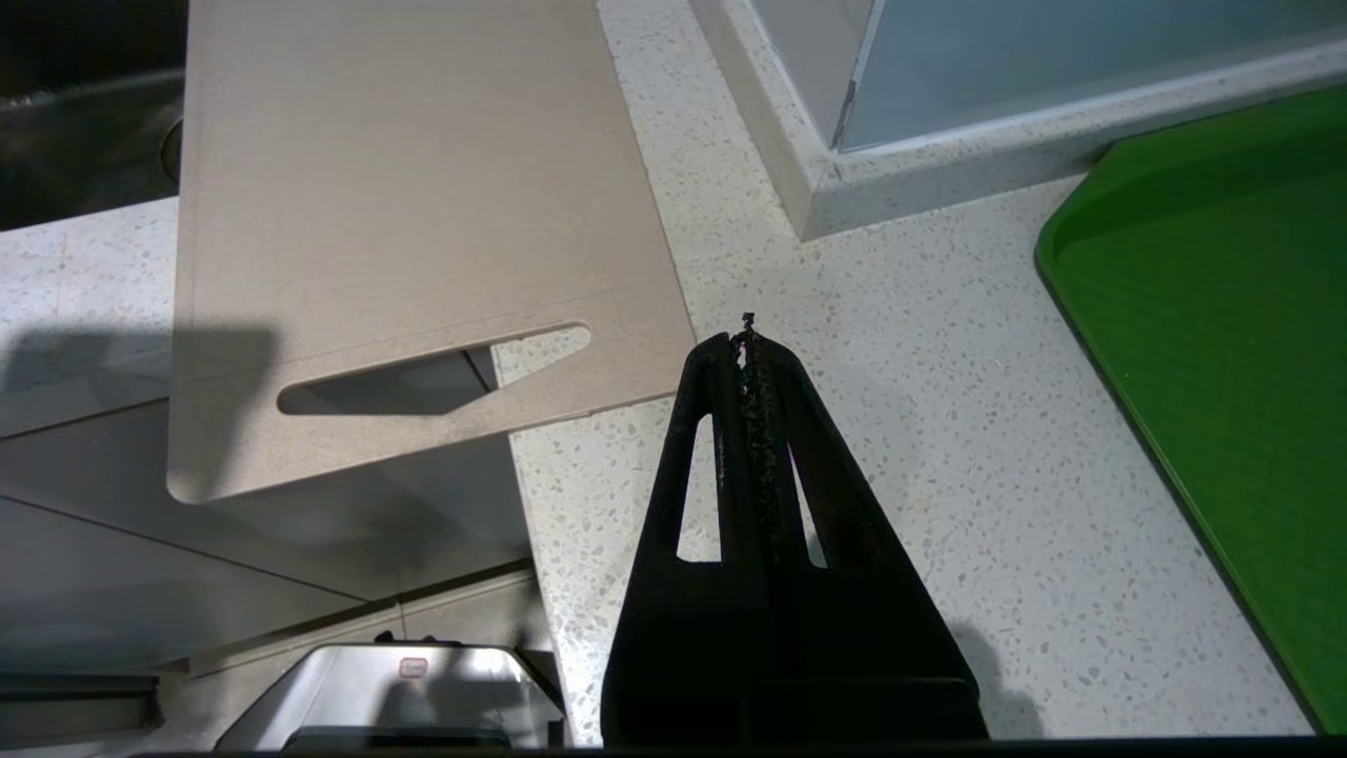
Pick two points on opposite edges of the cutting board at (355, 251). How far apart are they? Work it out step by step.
Actual size: about 23.9 cm
Endpoints: (179, 251), (667, 251)
Size in the image = 667 - 179 = 488 px
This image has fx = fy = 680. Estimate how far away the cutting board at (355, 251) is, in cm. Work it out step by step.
Distance = focal length * actual size / size in the image = 680 * 23.9 / 488 = 33.3 cm
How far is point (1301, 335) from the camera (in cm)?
32.8
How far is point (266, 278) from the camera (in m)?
0.325
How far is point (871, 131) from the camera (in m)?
0.315
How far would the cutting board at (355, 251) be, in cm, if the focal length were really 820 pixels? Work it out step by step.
Distance = focal length * actual size / size in the image = 820 * 23.9 / 488 = 40.2 cm
